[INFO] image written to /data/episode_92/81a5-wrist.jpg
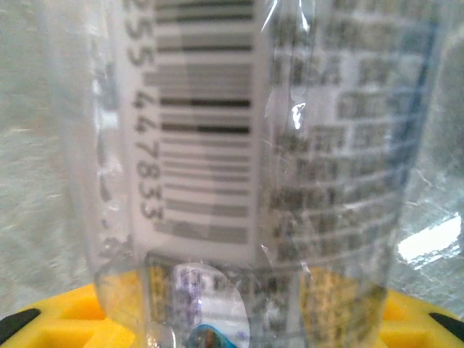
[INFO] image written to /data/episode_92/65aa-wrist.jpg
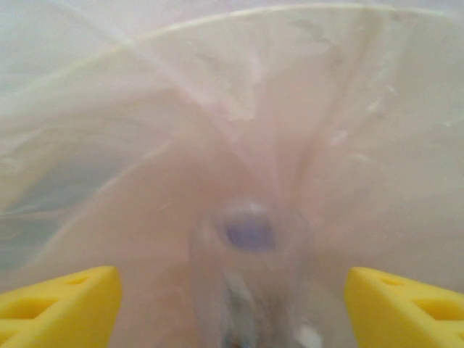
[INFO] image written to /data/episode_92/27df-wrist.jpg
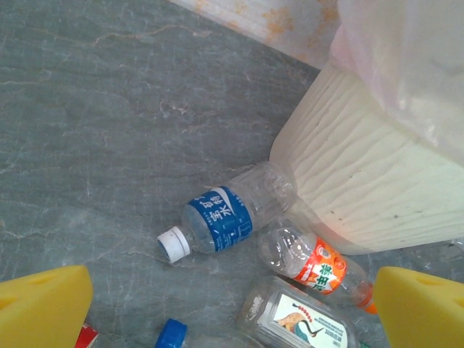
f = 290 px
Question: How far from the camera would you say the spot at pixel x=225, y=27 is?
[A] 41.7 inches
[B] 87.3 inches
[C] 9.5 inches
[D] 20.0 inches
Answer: [D] 20.0 inches

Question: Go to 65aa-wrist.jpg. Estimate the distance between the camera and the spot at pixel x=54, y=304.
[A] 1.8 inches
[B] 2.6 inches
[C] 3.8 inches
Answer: [B] 2.6 inches

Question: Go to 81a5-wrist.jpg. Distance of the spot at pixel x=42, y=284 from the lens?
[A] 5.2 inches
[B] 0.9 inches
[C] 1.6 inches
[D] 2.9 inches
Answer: [A] 5.2 inches

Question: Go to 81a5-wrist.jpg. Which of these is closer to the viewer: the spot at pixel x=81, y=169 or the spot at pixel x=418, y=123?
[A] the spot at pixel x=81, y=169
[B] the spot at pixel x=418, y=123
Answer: [B] the spot at pixel x=418, y=123

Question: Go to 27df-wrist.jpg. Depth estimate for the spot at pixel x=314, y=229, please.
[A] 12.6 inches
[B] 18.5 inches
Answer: [A] 12.6 inches

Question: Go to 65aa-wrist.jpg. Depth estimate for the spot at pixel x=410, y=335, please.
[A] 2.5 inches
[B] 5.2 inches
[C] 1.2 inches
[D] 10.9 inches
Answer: [A] 2.5 inches

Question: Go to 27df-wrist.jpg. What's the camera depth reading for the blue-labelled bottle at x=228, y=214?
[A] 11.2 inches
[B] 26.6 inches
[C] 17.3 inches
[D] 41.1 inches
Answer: [A] 11.2 inches

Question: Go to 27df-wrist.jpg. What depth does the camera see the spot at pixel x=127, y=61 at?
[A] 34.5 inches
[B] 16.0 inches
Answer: [B] 16.0 inches

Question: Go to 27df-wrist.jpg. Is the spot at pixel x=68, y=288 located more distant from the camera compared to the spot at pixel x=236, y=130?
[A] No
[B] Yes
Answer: [A] No

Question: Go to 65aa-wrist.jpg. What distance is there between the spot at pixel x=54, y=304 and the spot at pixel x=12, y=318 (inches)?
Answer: 0.3 inches.

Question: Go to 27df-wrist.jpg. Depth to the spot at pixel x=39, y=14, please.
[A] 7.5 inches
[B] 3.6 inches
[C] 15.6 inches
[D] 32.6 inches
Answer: [C] 15.6 inches

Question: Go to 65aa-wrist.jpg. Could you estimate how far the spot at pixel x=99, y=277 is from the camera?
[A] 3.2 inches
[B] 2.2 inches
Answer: [A] 3.2 inches

